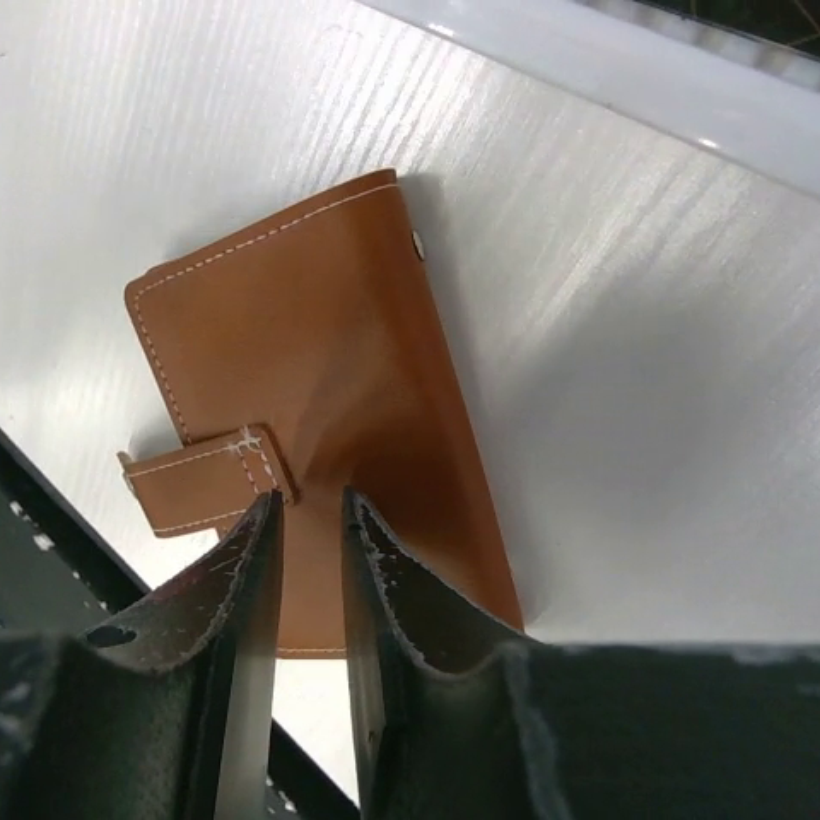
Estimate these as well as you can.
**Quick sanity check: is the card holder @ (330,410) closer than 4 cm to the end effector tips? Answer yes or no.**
yes

